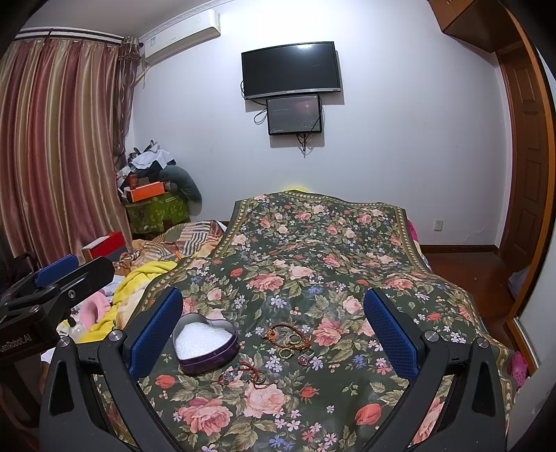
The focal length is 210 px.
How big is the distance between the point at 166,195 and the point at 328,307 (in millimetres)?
1665

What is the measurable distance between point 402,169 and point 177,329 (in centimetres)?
169.4

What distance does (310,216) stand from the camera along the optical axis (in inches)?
35.18

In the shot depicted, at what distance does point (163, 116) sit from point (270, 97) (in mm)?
1086

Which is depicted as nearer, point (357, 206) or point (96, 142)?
point (357, 206)

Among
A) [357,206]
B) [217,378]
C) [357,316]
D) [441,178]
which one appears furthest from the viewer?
[441,178]

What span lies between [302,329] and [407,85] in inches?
69.91

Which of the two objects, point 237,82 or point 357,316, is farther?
point 237,82

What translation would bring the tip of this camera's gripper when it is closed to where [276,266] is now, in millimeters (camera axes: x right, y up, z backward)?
(10, -42, -330)

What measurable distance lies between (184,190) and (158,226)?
15.68 inches

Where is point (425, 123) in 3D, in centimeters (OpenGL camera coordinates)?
(118.4, 81.1, -117.2)

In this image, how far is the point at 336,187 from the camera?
1581 millimetres

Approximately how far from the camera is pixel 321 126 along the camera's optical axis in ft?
4.509

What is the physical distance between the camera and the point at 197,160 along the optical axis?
1.777 m

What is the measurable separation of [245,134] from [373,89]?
1074 millimetres

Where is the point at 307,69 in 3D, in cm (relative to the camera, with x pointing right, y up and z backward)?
(26.7, 116.9, -123.1)

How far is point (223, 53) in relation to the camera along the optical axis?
4.453 ft

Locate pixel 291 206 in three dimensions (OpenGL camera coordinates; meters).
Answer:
(0.088, 0.104, -0.929)

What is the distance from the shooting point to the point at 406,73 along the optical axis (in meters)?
1.066

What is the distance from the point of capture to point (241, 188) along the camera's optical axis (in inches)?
70.12

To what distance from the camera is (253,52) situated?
125.7 cm

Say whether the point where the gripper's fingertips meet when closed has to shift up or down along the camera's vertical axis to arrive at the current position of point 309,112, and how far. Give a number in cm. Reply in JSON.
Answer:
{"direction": "up", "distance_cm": 87.2}

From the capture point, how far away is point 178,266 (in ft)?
1.789

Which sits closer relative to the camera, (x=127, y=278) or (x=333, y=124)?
(x=127, y=278)

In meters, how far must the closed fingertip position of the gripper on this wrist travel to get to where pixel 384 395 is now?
0.178

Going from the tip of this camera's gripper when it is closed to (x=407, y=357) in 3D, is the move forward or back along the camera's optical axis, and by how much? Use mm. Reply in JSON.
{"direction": "back", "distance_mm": 72}

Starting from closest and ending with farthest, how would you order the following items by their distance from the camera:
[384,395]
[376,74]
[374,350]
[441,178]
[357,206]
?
[384,395] < [374,350] < [357,206] < [376,74] < [441,178]
